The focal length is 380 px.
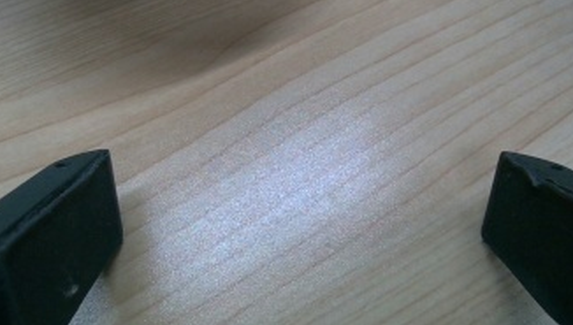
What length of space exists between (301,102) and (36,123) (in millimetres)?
77

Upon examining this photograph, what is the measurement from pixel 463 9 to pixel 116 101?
117 mm

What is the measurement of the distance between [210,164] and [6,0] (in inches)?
3.67

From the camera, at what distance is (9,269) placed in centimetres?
5.6

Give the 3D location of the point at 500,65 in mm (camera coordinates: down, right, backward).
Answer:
(-31, 68, -123)

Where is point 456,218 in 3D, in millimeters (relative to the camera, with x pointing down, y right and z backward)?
(15, 45, -101)

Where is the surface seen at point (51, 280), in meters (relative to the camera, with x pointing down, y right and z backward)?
(0.021, -0.041, -0.065)

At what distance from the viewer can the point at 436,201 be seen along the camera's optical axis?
0.103m

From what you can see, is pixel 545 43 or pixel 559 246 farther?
pixel 545 43

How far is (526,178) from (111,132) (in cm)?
10.2

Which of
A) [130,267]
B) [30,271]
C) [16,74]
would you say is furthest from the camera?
[16,74]

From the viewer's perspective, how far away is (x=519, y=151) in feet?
0.362

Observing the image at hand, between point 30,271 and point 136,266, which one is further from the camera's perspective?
point 136,266

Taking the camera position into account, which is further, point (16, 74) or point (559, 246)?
point (16, 74)

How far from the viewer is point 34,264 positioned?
6.1 centimetres

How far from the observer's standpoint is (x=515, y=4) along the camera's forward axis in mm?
134

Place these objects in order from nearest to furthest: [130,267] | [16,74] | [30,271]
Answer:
[30,271], [130,267], [16,74]

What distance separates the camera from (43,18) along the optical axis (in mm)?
123

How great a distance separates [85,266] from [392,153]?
81mm

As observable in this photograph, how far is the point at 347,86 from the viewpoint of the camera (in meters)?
0.117

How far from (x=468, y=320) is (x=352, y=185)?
4.3 centimetres

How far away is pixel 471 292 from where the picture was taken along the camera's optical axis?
94 millimetres

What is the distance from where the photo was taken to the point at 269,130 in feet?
0.360
